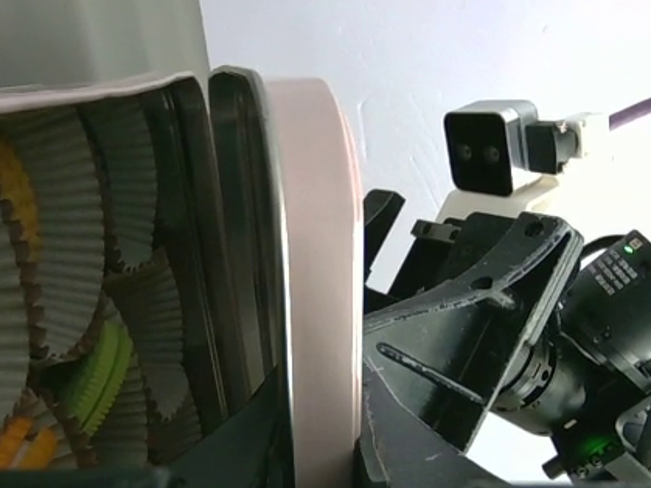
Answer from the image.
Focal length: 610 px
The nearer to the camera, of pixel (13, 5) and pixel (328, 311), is pixel (328, 311).
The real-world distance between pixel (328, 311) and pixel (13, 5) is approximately 0.18 meters.
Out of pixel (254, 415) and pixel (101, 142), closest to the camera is pixel (254, 415).
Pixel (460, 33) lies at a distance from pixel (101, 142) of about 0.45 meters.
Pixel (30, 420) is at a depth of 0.13 meters.
